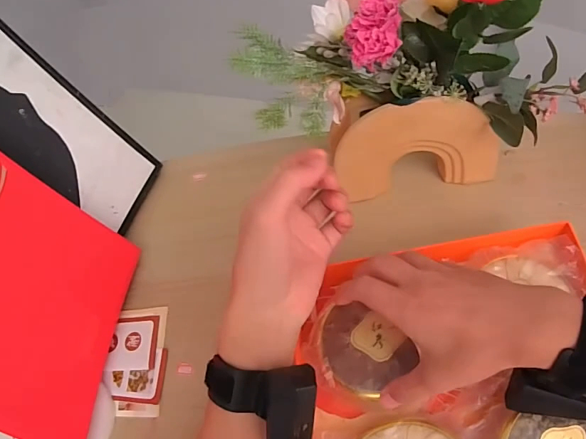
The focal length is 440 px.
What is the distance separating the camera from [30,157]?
20.49 inches

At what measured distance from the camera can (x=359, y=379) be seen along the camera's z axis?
34.2 cm

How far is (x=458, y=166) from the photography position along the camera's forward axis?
20.23 inches

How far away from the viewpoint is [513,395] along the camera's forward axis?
26.4 cm

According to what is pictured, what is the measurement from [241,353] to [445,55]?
0.31 metres

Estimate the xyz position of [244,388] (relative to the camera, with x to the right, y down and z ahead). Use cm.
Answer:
(-3.7, 12.0, 29.8)

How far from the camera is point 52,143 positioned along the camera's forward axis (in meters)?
0.54

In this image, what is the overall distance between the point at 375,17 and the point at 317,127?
13.9cm

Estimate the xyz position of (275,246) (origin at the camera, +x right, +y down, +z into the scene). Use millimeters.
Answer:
(-12, 18, 305)

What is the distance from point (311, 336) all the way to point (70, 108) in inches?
18.32

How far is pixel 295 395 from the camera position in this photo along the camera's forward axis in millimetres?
275

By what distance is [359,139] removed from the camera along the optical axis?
0.46 m

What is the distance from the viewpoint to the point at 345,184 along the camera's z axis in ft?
1.66

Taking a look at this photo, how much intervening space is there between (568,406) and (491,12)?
0.31 m

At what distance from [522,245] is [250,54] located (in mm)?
324

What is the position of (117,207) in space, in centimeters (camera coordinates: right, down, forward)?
(-25.8, -2.2, 60.7)

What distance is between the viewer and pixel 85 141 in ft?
1.89

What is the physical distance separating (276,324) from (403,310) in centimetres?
9.1
